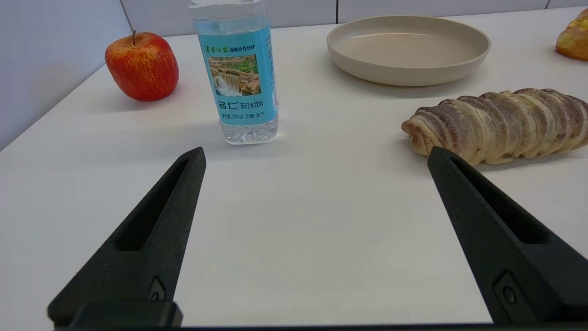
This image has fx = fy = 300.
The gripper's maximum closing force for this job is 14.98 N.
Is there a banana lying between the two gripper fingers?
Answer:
No, there is no banana between the gripper fingers.
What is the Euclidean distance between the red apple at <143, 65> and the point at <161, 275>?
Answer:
33.5 cm.
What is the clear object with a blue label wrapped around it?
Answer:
It is a plastic bottle.
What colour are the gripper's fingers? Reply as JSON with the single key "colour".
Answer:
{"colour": "black"}
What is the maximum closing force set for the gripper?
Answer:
The maximum closing force is set to 14.98 N.
